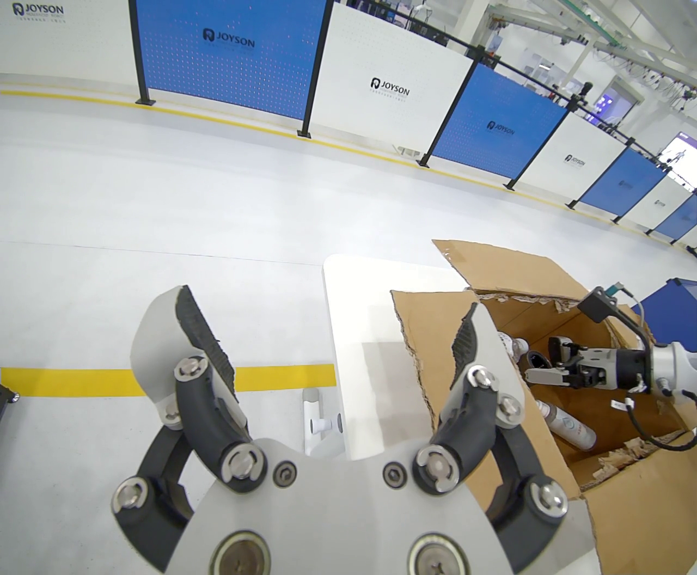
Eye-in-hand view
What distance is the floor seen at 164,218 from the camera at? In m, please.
~1.39 metres
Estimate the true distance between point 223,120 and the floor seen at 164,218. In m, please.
~1.53 metres
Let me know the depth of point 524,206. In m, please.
~3.16 metres
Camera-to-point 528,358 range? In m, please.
~0.44 metres
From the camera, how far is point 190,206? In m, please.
~1.51 metres
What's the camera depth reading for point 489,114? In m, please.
~2.58 metres
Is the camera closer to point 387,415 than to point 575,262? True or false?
true
